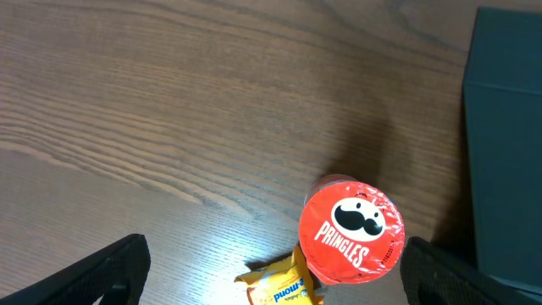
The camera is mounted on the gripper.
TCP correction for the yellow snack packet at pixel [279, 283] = Right by 1 centimeter, down by 16 centimeters.
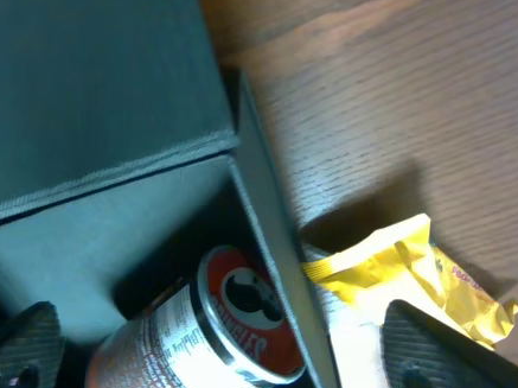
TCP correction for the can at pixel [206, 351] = Left by 0 centimeters, down by 6 centimeters.
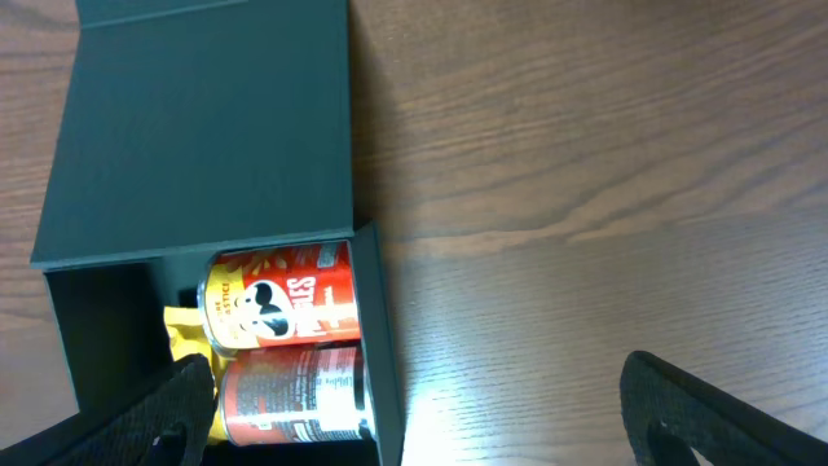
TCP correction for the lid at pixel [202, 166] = Left by 13 centimeters, up by 0 centimeters.
